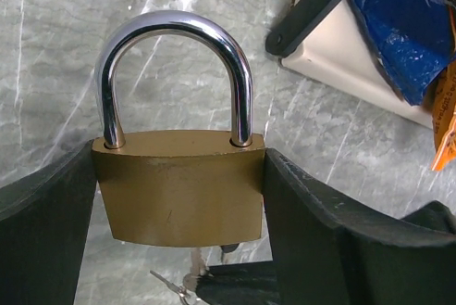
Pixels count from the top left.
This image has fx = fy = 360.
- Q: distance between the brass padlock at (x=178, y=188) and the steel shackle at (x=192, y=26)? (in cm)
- 5.8 centimetres
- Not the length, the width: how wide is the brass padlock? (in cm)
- 5.5 centimetres
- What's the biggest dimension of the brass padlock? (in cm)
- 8.9 centimetres
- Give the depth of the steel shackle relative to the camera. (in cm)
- 12.1 centimetres
